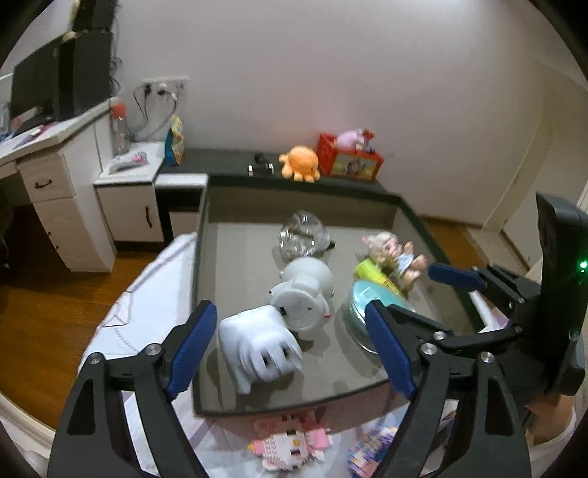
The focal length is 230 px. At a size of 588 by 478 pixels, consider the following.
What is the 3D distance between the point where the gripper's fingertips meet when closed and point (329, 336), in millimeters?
87

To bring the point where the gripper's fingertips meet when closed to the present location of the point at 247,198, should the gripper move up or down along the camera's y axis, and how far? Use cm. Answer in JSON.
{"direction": "up", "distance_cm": 8.7}

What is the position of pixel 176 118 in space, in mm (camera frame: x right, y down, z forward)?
(-514, -566, 836)

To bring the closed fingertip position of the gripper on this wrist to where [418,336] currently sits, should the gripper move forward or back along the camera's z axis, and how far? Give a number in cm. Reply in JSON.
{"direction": "back", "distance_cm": 1.9}

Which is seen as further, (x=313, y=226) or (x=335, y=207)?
(x=335, y=207)

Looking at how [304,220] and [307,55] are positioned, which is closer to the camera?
[304,220]

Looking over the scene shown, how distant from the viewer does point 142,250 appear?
101.0cm

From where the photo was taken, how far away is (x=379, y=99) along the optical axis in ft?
3.399

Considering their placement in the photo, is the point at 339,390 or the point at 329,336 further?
the point at 329,336

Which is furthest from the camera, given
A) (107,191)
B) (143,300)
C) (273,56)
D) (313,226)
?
(273,56)

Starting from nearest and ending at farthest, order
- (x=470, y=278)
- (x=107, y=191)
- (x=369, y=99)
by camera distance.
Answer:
(x=470, y=278) → (x=107, y=191) → (x=369, y=99)

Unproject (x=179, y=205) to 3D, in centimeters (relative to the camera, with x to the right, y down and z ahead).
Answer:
(-47.6, -16.0, 89.5)

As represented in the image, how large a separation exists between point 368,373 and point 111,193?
3.404 ft

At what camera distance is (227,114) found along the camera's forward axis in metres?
0.975

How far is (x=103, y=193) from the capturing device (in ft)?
2.314

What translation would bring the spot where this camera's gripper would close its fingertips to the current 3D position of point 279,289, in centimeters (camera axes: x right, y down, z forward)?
(-0.6, 0.0, 3.1)

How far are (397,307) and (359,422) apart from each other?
108 millimetres

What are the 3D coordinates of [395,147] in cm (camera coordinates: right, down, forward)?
(71.5, -62.9, 129.7)

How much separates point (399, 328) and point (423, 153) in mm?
1717

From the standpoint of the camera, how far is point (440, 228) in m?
1.930

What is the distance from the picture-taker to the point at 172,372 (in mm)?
62

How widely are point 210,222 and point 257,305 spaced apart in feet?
0.381

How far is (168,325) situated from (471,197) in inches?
106.15

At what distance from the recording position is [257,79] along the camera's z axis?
872mm

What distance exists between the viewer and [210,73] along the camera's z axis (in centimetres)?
79.6

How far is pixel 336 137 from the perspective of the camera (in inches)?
46.02

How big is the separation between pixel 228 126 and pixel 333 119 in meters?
0.569
